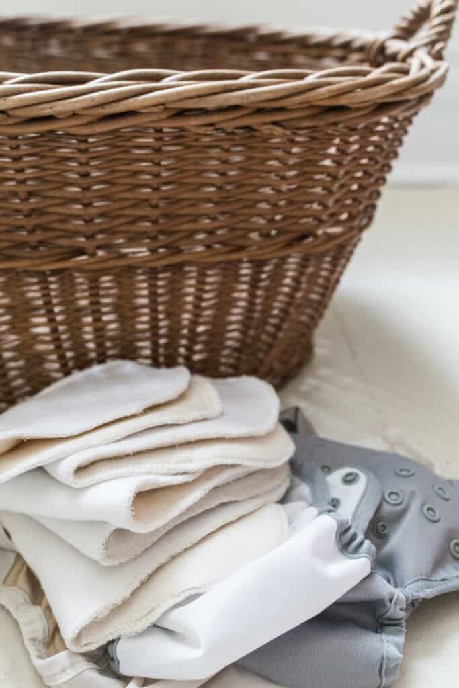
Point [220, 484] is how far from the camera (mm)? It's 704 millimeters away.
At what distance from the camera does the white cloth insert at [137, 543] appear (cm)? The white cloth insert at [137, 543] sits about 66.6 centimeters away.
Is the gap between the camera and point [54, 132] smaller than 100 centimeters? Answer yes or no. Yes.
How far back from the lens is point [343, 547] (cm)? The depth is 67.4 centimeters.
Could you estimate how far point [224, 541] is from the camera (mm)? Its depth is about 680 millimeters.
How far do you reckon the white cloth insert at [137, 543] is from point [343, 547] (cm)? I get 11.9 centimeters.
